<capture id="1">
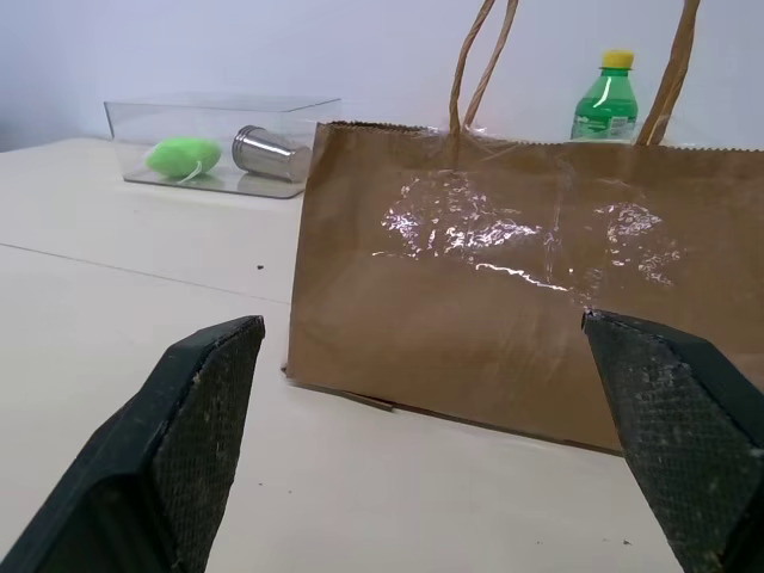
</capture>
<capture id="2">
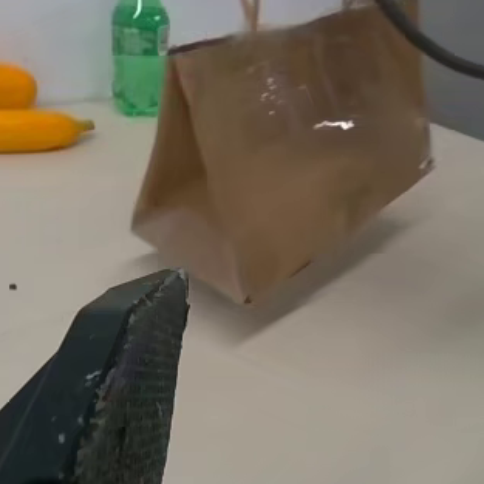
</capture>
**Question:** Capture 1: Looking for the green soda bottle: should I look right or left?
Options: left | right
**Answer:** right

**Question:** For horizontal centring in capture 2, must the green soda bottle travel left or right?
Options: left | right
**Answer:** right

